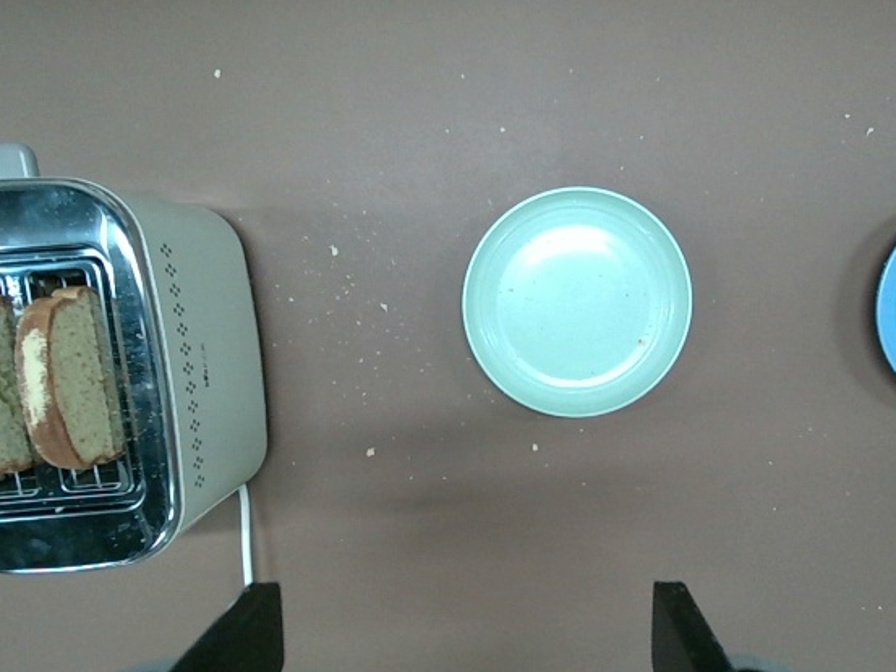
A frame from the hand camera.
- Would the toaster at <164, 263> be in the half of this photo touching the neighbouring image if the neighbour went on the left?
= yes
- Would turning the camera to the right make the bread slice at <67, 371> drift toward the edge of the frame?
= yes
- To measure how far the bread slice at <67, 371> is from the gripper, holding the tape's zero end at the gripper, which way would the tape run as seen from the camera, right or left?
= left
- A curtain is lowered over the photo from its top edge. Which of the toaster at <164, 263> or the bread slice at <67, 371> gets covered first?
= the toaster
